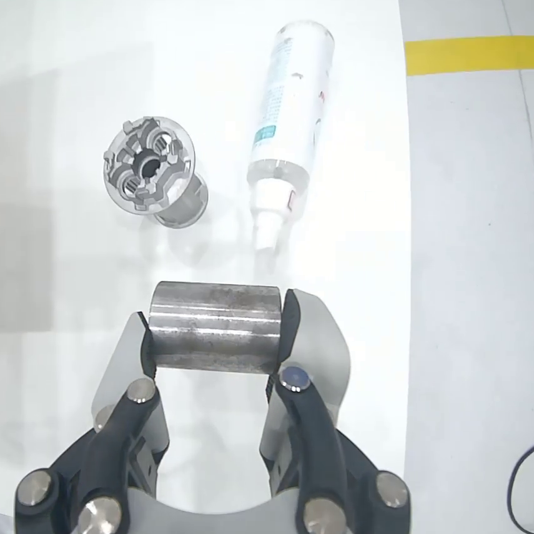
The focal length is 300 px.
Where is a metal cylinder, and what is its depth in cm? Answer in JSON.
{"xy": [209, 345], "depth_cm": 11.1}
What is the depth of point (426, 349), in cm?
71.6
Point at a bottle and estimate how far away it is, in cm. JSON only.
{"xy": [292, 110], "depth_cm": 17.5}
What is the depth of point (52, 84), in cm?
25.3
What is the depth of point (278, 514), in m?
0.059
